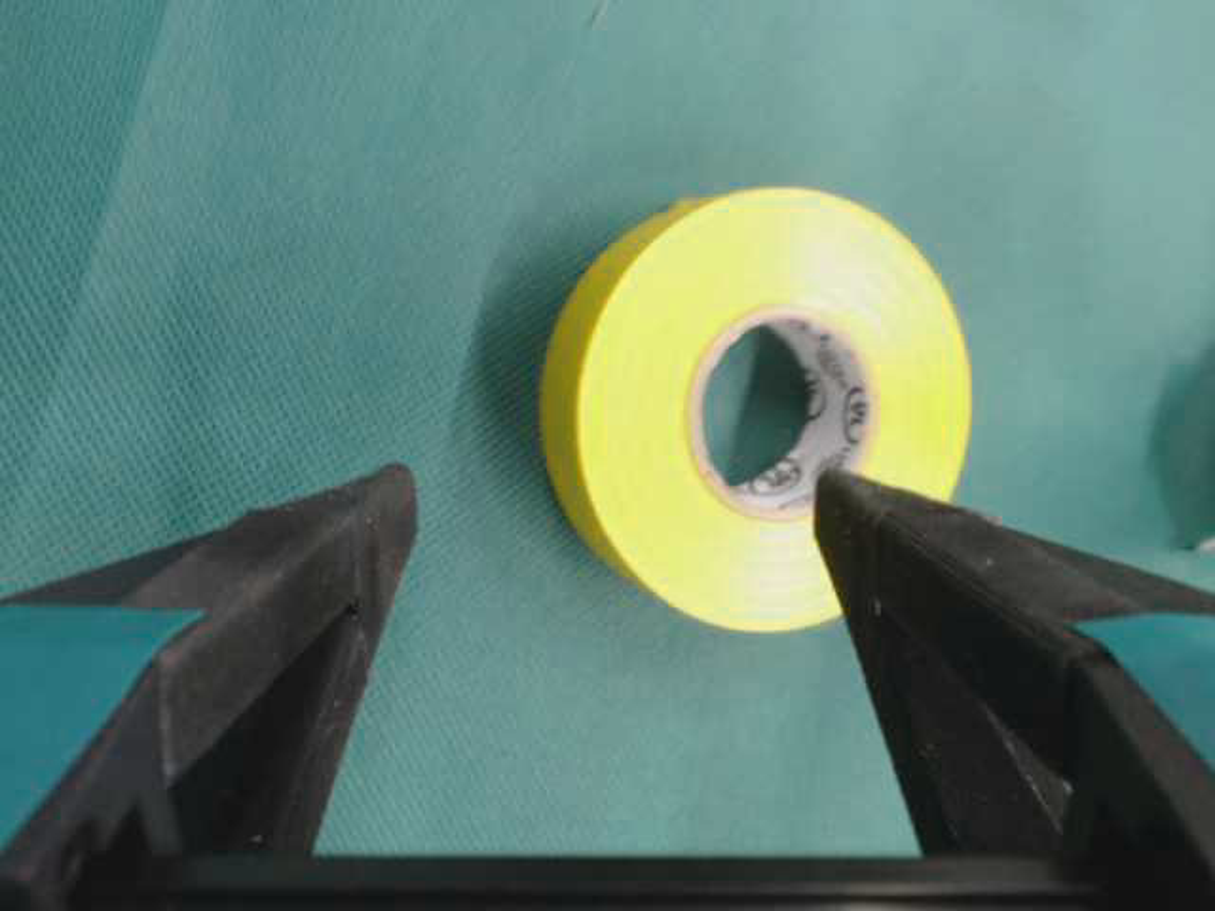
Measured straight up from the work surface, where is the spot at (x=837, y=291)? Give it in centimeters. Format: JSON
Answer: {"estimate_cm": 1.7}
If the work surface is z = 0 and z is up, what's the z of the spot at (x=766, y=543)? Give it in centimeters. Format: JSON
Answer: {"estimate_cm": 1.8}
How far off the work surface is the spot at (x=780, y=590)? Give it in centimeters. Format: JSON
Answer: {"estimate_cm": 1.8}
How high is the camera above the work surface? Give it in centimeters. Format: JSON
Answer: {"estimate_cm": 19.8}
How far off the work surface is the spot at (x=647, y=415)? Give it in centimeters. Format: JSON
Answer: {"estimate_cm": 1.8}
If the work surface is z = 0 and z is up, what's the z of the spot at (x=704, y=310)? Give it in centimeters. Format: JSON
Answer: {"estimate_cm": 1.7}
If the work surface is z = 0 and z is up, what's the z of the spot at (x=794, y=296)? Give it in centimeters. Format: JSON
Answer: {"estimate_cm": 1.7}
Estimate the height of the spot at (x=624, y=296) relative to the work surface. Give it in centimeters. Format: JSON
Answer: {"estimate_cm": 1.7}
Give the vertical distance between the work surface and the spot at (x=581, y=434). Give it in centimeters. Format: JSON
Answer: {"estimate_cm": 1.7}
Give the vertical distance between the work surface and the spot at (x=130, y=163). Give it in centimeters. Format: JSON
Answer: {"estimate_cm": 0.0}
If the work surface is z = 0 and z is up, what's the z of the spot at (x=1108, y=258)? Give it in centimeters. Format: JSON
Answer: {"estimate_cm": 0.0}
